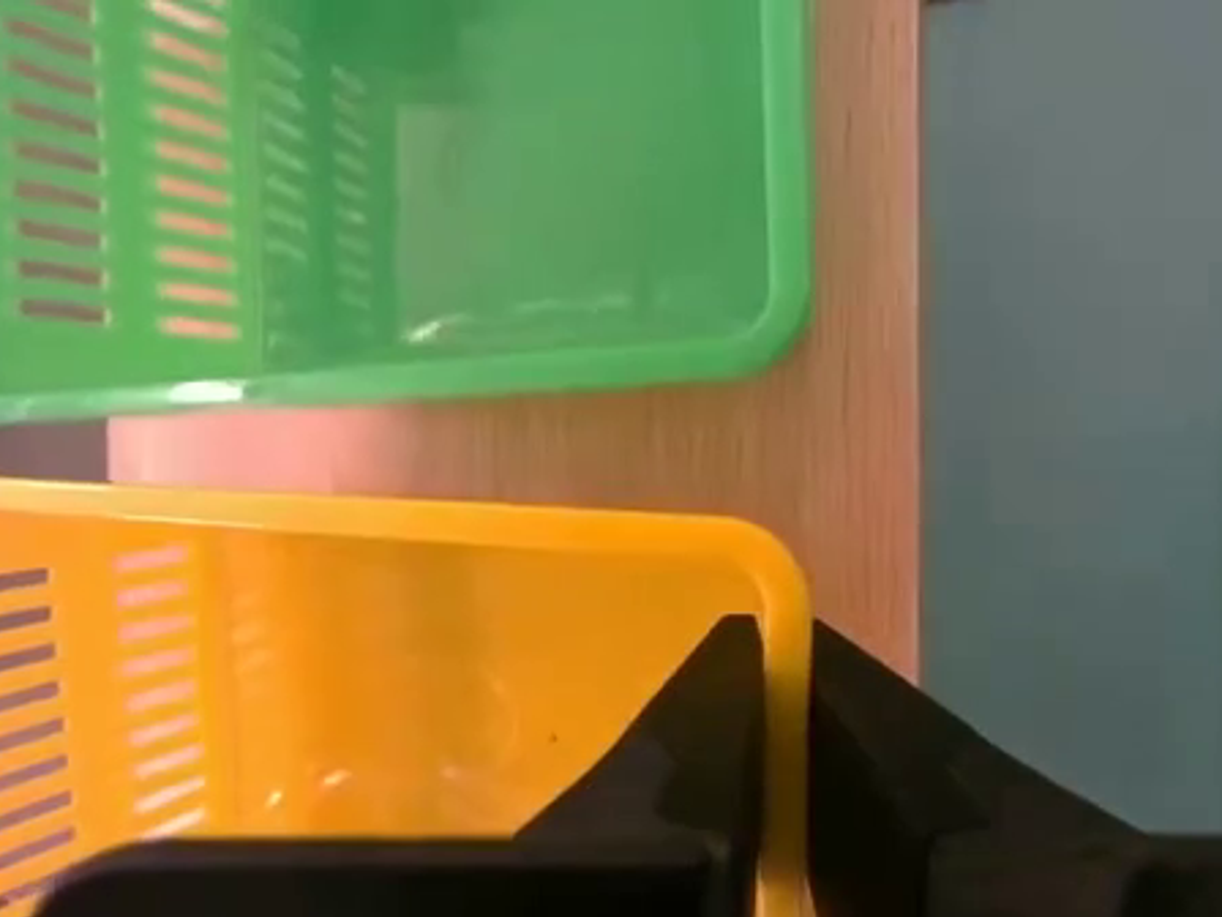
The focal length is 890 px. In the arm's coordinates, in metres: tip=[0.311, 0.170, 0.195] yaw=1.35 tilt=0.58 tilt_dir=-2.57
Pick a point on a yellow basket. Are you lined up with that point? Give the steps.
Yellow basket: at (304, 713)
Spot straight below the gripper: (871, 620)
Error right in the image ≈ -0.130 m
Error up in the image ≈ -0.025 m
Image right, in the arm's axes = (cos(yaw), sin(yaw)) = (cos(1.35), sin(1.35)) = (0.219, 0.976)
Image up, in the arm's axes = (-sin(yaw), cos(yaw)) = (-0.976, 0.219)
Move = error right × image right + error up × image up = -0.130 × (0.219, 0.976) + (-0.025) × (-0.976, 0.219) = (-0.004, -0.132) m
Target = tip + move = (0.311, 0.170) + (-0.004, -0.132) = (0.307, 0.038) m
Length of the move = √((-0.004)² + (-0.132)²) = 0.132 m
Lined up (within 0.02 m)? 0.132 ≥ 0.02, so no
